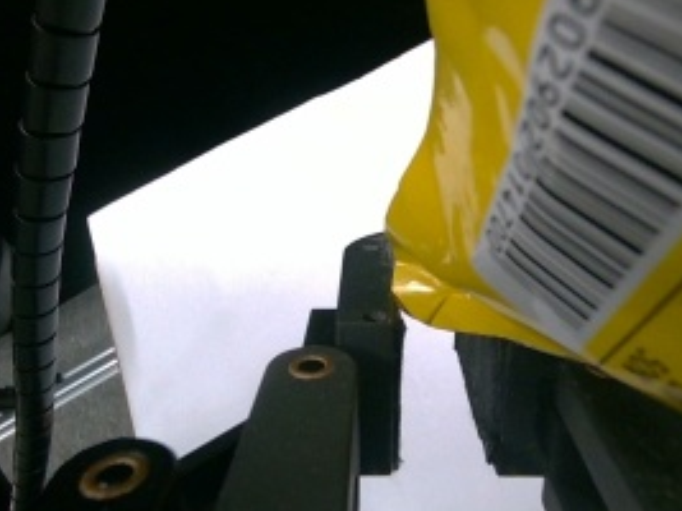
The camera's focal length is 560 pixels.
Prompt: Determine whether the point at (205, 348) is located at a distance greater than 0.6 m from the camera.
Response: no

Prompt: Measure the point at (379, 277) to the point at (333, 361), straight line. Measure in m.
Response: Best guess: 0.021 m.

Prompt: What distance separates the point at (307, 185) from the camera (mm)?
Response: Around 340 mm.

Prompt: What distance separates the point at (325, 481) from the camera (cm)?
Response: Looks like 5.6 cm.

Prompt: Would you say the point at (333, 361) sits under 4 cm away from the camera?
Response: no

